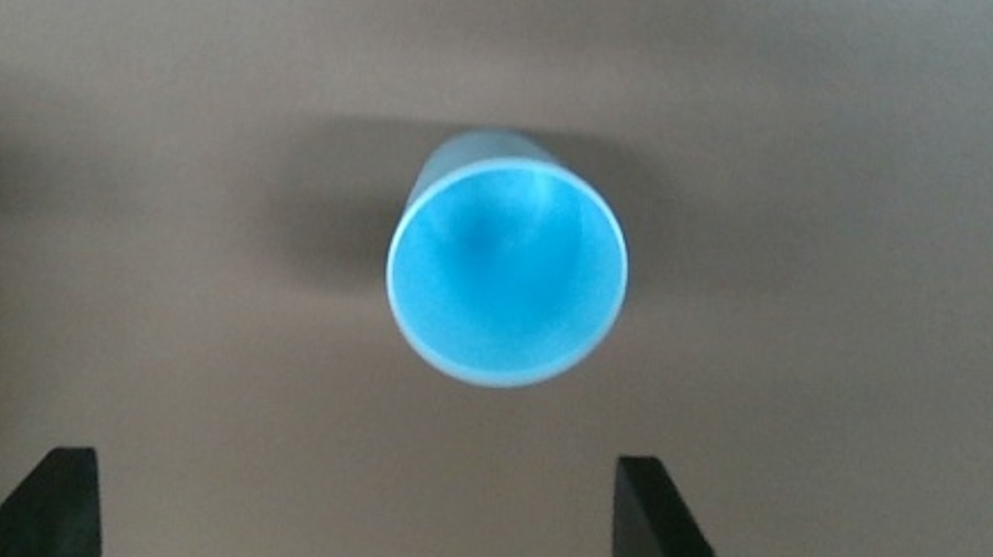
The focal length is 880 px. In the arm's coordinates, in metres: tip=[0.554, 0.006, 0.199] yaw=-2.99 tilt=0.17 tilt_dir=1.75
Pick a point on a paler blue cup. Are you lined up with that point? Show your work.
Paler blue cup: pixel (508, 251)
Spot straight below the gripper: (384, 197)
Gap right in the picture ≈ 0.050 m
Gap up in the picture ≈ -0.023 m
Picture right, in the arm's axes = (cos(yaw), sin(yaw)) = (cos(-2.99), sin(-2.99)) = (-0.989, -0.151)
Picture up, in the arm's axes = (-sin(yaw), cos(yaw)) = (0.151, -0.989)
Move = gap right × picture right + gap up × picture up = 0.050 × (-0.989, -0.151) + (-0.023) × (0.151, -0.989) = (-0.053, 0.015) m
Goal = tip + move = (0.554, 0.006) + (-0.053, 0.015) = (0.501, 0.021) m
Length of the move = √((-0.053)² + 0.015²) = 0.055 m
Lined up (within 0.02 m)? 0.055 ≥ 0.02, so no
